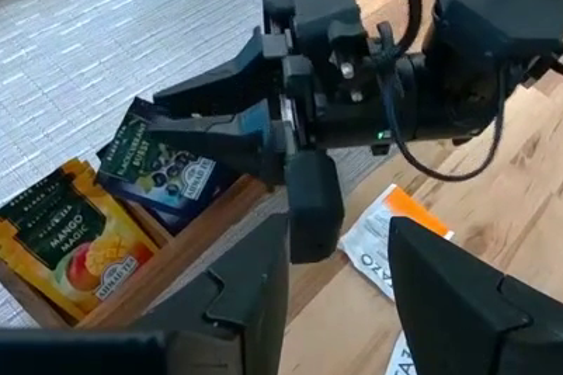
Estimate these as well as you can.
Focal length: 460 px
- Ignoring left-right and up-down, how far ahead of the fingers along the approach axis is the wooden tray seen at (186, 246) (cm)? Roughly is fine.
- About 17cm.
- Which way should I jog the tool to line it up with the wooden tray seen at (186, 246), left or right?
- That's left.
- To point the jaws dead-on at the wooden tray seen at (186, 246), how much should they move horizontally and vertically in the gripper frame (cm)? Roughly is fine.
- Move the gripper 9cm to the left and 10cm down.
